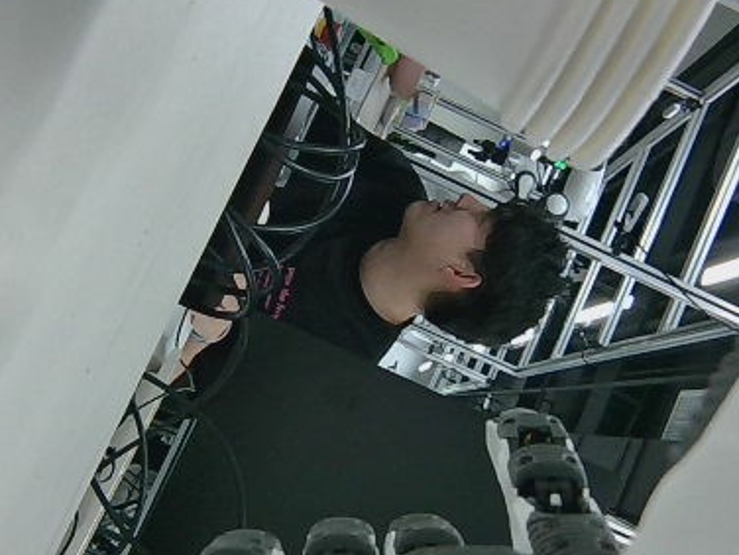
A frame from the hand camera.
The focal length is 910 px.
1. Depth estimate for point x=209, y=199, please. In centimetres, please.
48.1 cm.
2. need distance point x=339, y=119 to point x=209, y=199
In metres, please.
0.220 m.
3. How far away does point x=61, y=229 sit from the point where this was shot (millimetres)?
280 mm.
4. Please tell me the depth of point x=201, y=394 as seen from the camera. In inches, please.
27.5 in.
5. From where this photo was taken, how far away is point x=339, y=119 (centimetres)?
67.9 cm.
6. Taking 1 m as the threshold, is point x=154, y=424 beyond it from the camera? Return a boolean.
False
